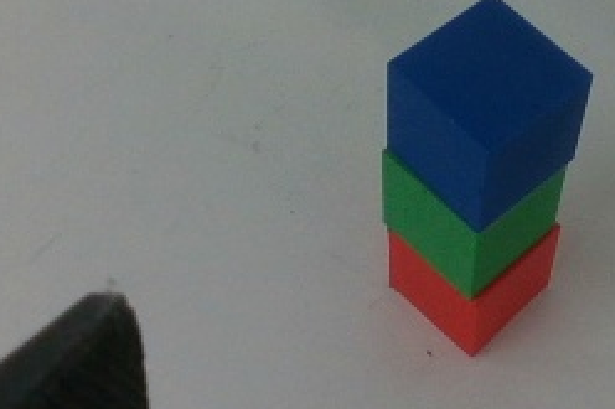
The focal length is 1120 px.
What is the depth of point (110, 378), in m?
0.105
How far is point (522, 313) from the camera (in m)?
0.488
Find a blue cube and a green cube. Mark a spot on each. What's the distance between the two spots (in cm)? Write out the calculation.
Blue cube: at (489, 87), depth ≈ 37.1 cm
Green cube: at (467, 256), depth ≈ 41.4 cm
Offset in the image plane ≈ 6.3 cm
Depth offset = 41.4 − 37.1 = 4.3 cm
Total distance = √(offset in the image plane² + depth offset²) = √(6.3² + 4.3²) = 7.6 cm
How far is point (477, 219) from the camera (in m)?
0.388
